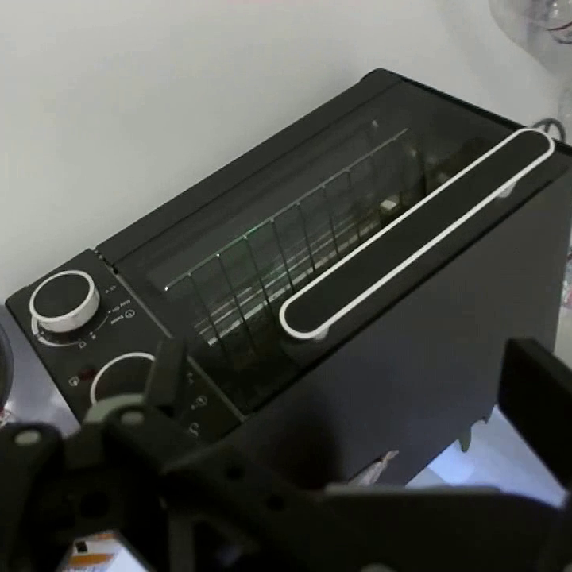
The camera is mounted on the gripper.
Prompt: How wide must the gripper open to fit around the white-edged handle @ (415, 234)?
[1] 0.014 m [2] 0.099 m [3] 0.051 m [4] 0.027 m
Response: 4

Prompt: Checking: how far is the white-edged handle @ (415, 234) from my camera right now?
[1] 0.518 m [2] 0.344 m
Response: 2

